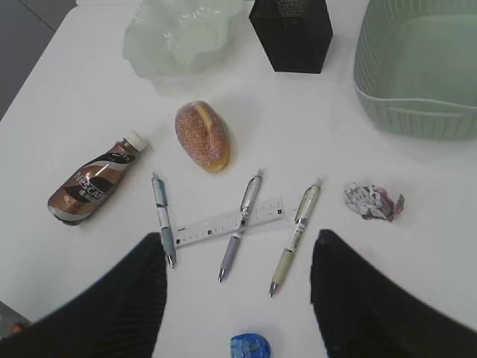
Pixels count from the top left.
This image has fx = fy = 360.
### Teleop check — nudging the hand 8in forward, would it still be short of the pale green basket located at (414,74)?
yes

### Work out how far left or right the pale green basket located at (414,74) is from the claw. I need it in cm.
Roughly 22.7cm to the right.

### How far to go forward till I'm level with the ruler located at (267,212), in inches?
Estimated 10.9in.

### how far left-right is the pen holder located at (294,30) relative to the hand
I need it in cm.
7.8cm to the right.

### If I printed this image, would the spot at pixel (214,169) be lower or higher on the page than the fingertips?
The spot at pixel (214,169) is higher in the image.

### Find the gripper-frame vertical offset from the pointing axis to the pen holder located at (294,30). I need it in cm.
Shift 3.7cm up.

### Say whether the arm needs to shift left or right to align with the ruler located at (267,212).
From what I can see, right.

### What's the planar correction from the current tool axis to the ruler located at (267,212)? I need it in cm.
It's 4.2cm to the right and 16.1cm down in the gripper's frame.

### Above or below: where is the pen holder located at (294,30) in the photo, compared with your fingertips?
In the photo, the pen holder located at (294,30) is above the fingertips.

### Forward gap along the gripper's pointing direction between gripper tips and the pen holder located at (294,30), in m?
Something like 0.376m.

